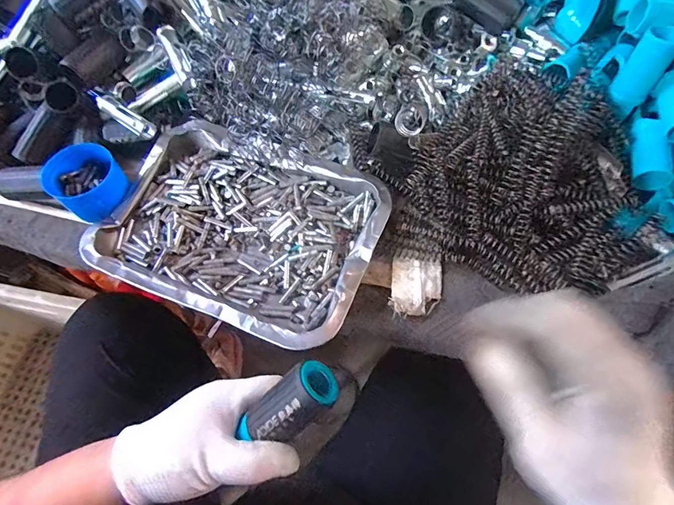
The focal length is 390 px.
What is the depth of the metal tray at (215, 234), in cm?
37.0
